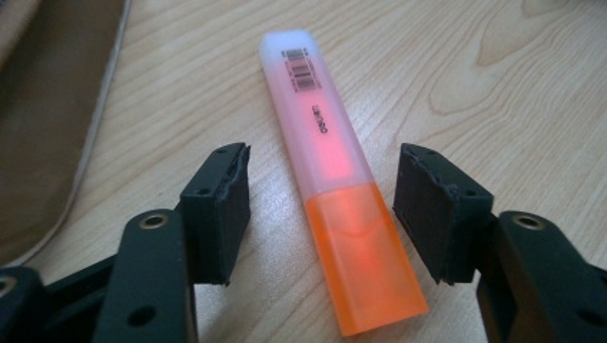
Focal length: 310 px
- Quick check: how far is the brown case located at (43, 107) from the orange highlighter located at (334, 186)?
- approx. 9.7 cm
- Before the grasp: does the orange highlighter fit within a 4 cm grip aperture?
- yes
